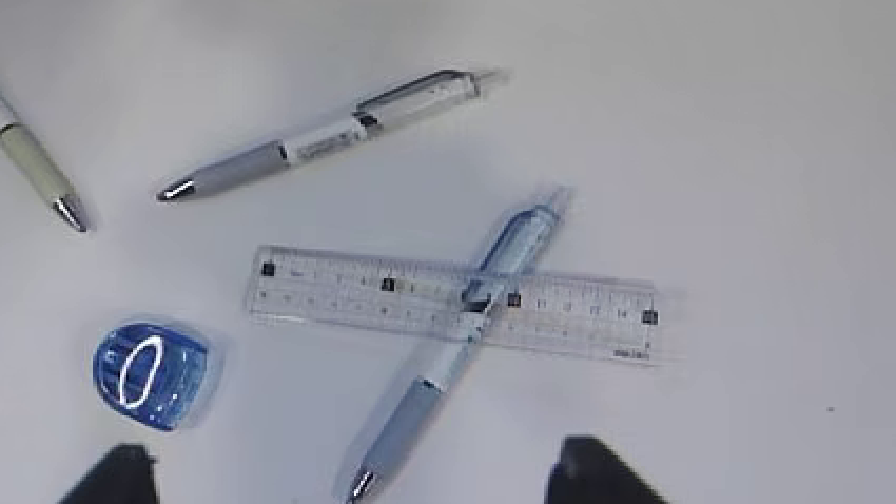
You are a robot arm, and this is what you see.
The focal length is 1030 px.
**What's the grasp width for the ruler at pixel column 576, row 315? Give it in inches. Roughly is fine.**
1

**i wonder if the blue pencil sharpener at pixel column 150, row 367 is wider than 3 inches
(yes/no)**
no

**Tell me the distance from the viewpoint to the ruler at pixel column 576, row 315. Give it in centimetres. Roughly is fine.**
39

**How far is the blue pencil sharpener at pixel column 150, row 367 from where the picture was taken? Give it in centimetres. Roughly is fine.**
39

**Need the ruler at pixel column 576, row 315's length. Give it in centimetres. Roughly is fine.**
16

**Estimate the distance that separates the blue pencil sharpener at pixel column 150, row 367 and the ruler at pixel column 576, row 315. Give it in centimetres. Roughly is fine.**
16

